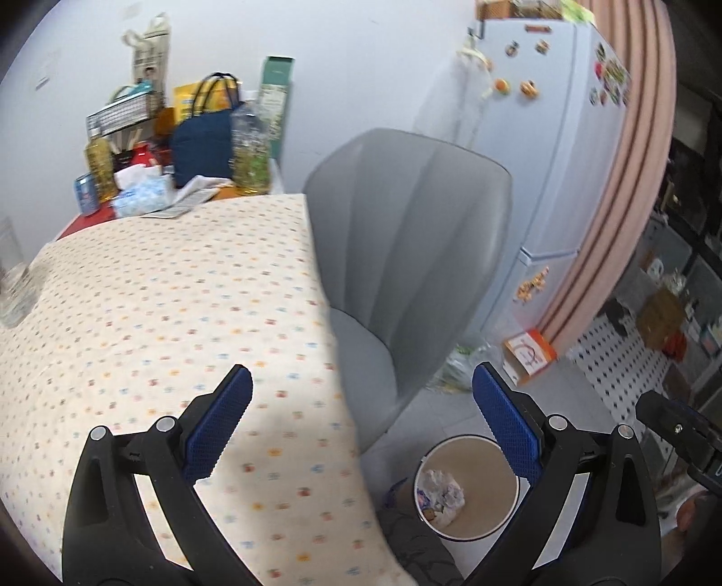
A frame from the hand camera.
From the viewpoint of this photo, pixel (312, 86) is 76.4 cm away.
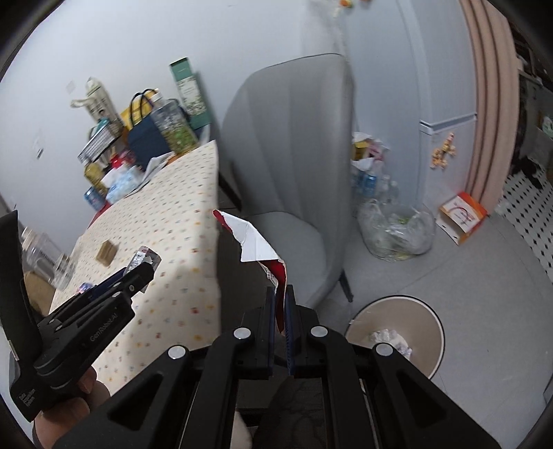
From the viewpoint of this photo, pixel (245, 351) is 7.0 cm away.
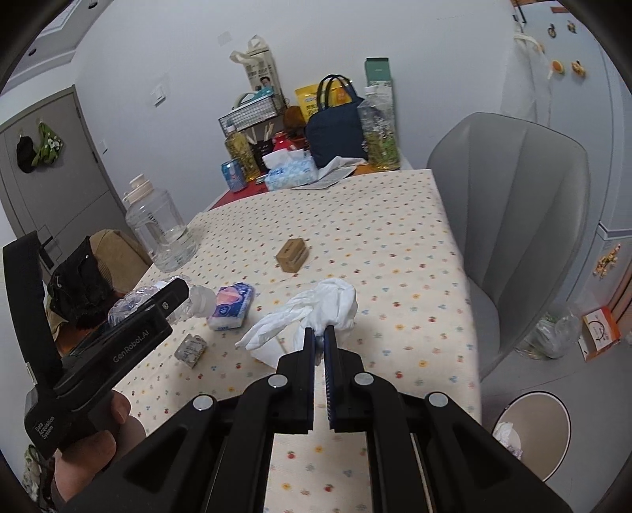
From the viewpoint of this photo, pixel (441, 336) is 22.1 cm away.
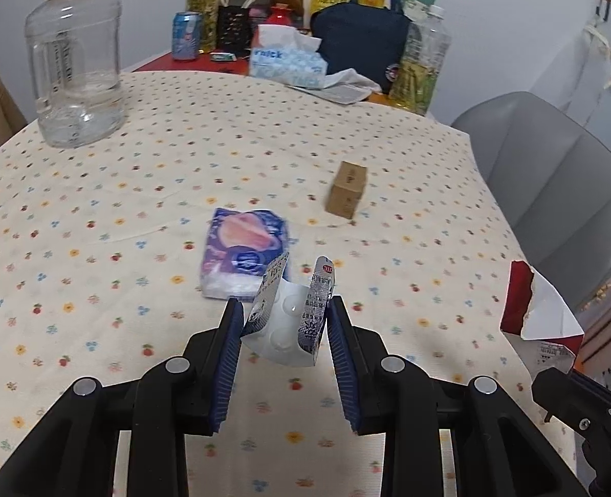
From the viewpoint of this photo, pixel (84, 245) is 19.9 cm away.
